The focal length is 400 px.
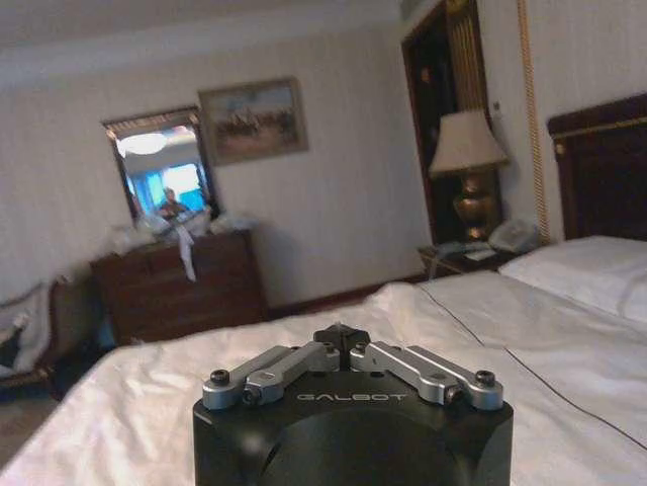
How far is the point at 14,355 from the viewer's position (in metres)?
2.645

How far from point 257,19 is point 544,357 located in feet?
10.864

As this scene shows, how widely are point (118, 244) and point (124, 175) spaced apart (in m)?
0.653

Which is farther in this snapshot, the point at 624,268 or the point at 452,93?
the point at 452,93

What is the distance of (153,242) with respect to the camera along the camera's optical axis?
9.763 ft

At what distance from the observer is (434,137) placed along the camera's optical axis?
3.372 meters

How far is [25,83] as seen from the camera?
306.4 cm

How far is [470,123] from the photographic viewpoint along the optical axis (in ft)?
6.925

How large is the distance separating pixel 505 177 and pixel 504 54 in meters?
0.664

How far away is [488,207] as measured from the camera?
7.306ft

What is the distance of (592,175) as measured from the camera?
161.4cm

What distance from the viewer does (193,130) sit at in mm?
3234

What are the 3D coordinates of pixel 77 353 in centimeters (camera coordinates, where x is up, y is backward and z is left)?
(-79.2, -292.2, 179.4)

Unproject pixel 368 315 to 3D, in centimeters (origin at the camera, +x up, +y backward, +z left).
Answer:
(-26.0, -151.7, -19.1)

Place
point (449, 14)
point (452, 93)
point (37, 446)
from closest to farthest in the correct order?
point (37, 446) → point (449, 14) → point (452, 93)

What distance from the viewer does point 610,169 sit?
152.8 centimetres

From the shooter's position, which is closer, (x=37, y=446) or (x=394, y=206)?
(x=37, y=446)

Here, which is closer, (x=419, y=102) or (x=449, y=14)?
(x=449, y=14)

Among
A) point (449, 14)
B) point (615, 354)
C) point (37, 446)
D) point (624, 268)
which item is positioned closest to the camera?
point (615, 354)

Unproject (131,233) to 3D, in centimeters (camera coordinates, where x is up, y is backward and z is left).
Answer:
(10.4, -293.8, 139.0)

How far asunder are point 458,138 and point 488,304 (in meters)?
1.228

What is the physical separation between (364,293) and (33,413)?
2.617 m

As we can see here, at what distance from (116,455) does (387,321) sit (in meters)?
0.909
